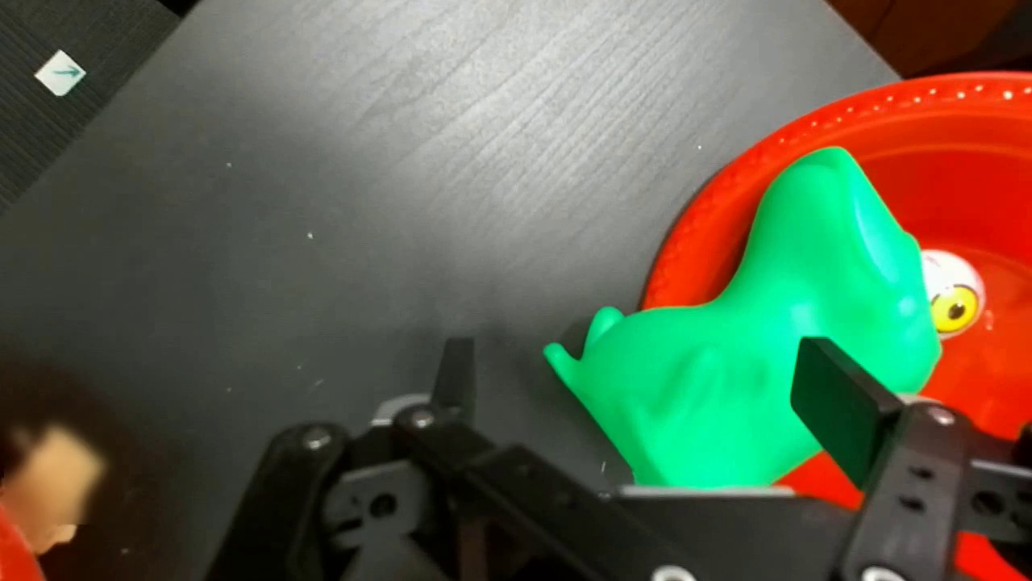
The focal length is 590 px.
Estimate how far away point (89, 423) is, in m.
0.22
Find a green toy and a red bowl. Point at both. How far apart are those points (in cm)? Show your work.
Green toy: at (750, 354), depth ≈ 19.2 cm
Red bowl: at (967, 186), depth ≈ 20.6 cm
Offset in the image plane ≈ 9.9 cm
Depth offset = 20.6 - 19.2 = 1.4 cm
Distance = √(offset in the image plane² + depth offset²) = √(9.9² + 1.4²) = 10.0 cm
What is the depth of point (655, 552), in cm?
7.4
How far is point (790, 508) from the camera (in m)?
0.09
